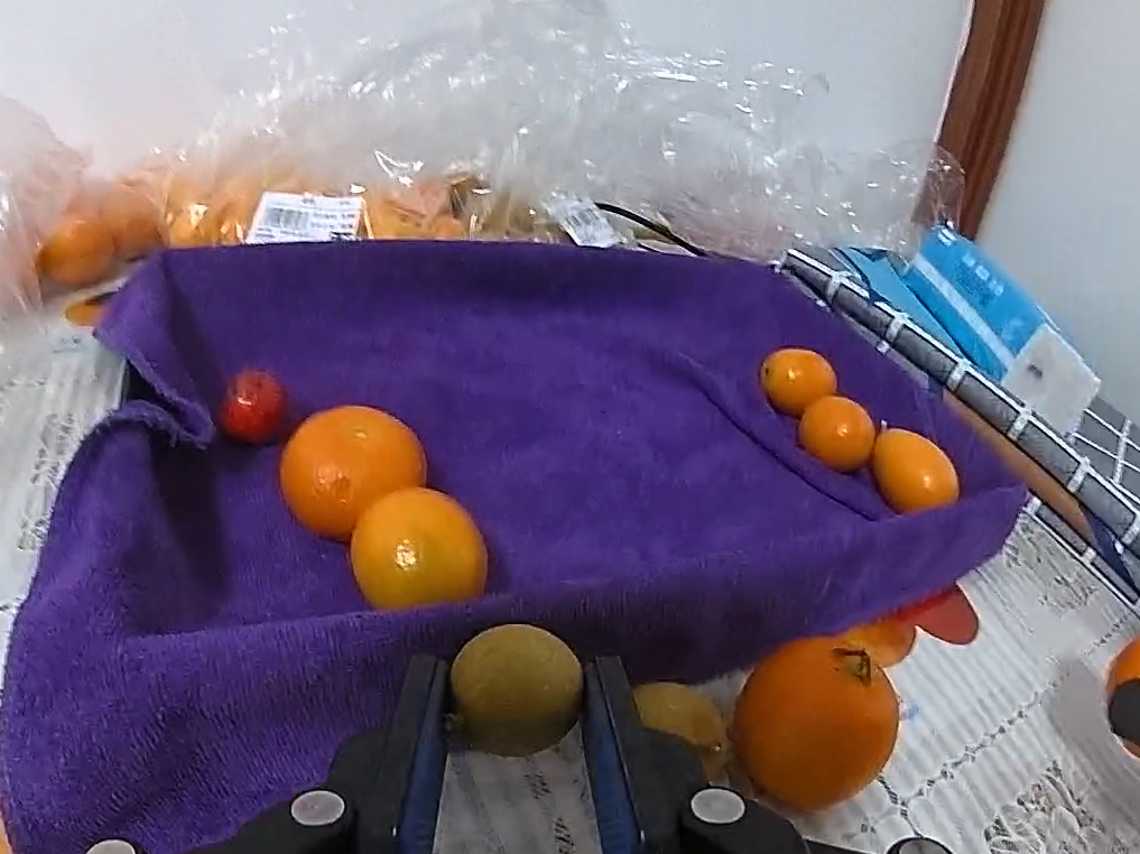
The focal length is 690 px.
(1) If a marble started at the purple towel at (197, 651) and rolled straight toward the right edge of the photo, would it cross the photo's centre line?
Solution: yes
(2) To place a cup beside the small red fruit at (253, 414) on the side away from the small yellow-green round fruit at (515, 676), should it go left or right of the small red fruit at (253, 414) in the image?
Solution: left
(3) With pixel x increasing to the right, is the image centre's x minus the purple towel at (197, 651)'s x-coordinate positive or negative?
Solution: positive
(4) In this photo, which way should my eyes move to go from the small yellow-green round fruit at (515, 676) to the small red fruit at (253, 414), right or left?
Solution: left
